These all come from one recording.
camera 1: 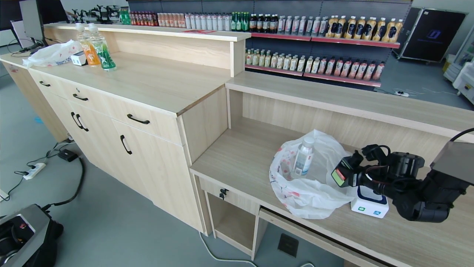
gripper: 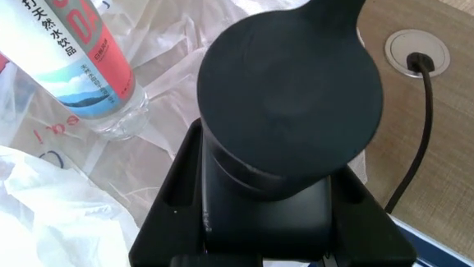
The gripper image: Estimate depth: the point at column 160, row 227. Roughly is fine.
7 cm from the camera.
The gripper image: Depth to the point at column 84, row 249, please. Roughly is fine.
About 14 cm.
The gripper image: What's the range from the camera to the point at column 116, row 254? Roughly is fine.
The point at column 116, row 254 sits about 14 cm away.
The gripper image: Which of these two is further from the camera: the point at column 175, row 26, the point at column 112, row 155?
The point at column 175, row 26 sits farther back.
